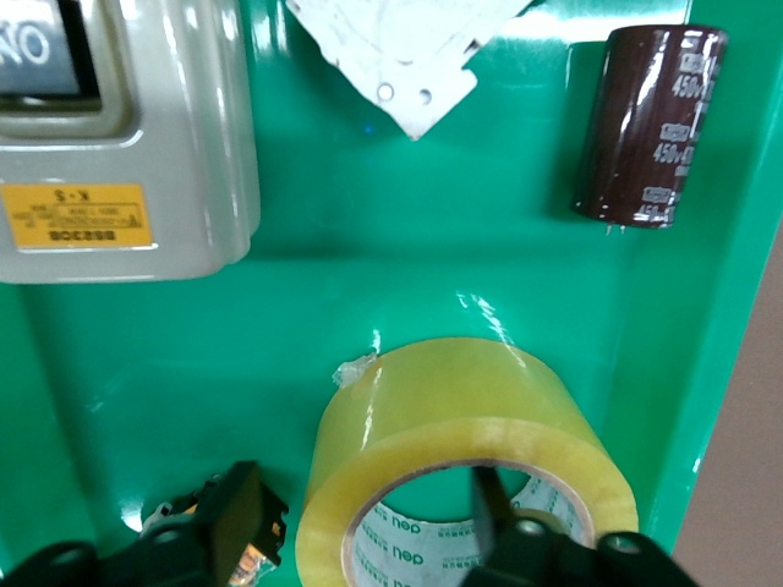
Question: How broad is the dark capacitor? Report lengths in cm.
Answer: Approximately 2.8 centimetres.

Question: Which is further into the scene, the dark capacitor or the green tray?
Answer: The green tray.

Question: Please determine how far apart the dark capacitor at x=647, y=122 and the tape at x=452, y=410 are. Report lengths in cm.
Answer: Approximately 9.6 centimetres.

